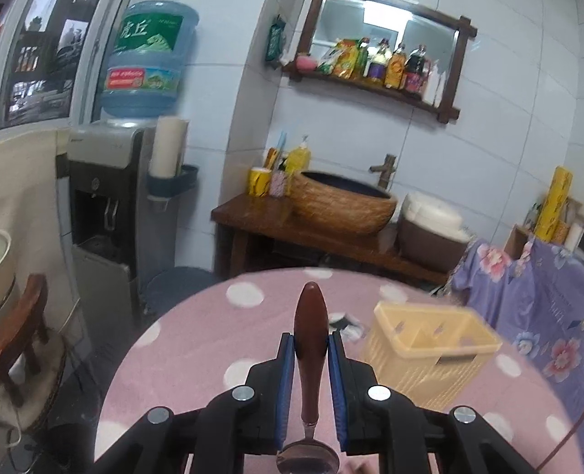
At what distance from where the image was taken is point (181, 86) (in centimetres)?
82.5

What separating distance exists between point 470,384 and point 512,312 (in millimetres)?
608

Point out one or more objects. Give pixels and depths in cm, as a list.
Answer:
- spoon (310, 374): 10.8 cm
- yellow basket (430, 351): 20.3 cm

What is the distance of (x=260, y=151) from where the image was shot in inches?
47.42

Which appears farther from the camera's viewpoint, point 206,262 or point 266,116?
point 266,116

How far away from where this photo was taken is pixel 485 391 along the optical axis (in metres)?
0.34

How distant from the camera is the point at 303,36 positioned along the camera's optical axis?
1021 millimetres

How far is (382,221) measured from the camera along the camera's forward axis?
0.90 metres

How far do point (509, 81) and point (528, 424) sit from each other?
139.2 centimetres

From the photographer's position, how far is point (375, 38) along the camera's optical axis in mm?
977

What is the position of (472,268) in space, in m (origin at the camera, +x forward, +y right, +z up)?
(0.771, 0.587, -0.090)

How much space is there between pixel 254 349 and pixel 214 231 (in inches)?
26.48

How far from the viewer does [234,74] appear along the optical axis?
0.79 metres

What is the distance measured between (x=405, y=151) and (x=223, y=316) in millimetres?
1060

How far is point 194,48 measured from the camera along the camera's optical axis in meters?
0.77

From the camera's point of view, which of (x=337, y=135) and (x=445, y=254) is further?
(x=337, y=135)

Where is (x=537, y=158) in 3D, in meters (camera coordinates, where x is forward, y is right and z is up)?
(0.949, 1.199, 0.443)
